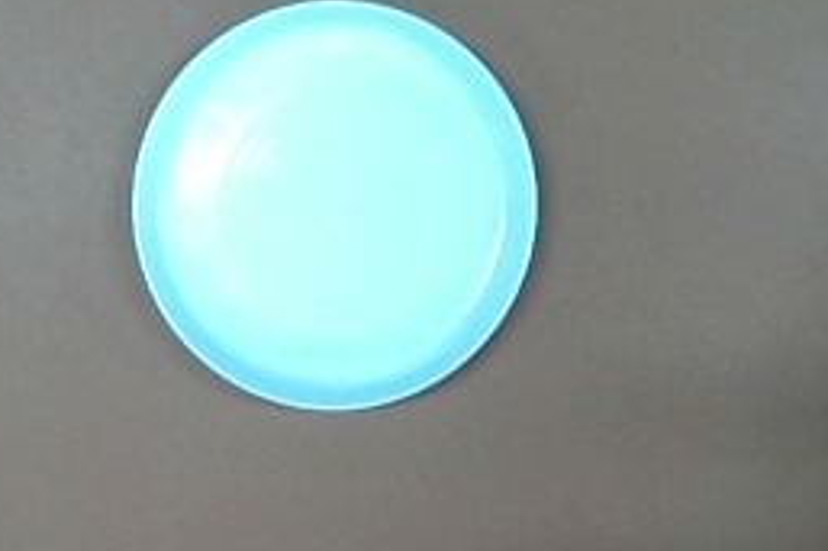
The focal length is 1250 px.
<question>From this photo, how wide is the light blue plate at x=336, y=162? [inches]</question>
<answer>Around 7.3 in, I'd say.</answer>
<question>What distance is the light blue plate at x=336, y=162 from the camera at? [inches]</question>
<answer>The light blue plate at x=336, y=162 sits about 22.9 in away.</answer>
